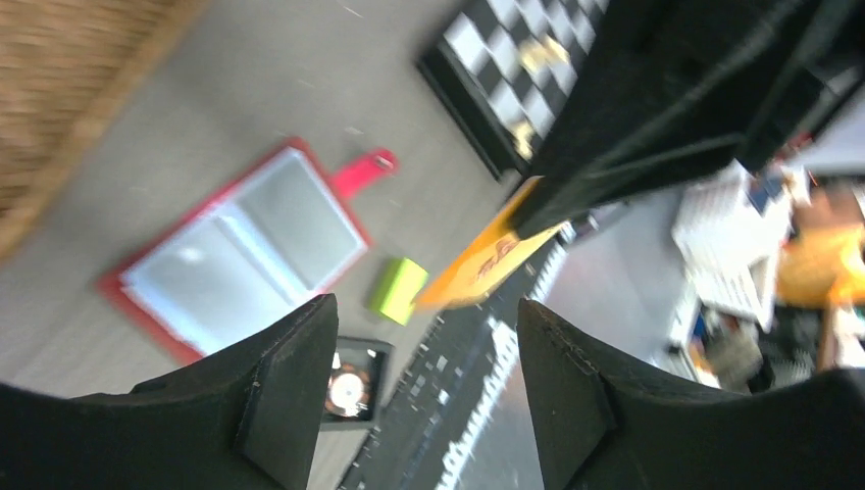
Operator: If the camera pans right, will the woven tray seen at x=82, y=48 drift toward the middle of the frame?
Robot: no
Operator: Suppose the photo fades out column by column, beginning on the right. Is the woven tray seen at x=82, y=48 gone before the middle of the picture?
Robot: no
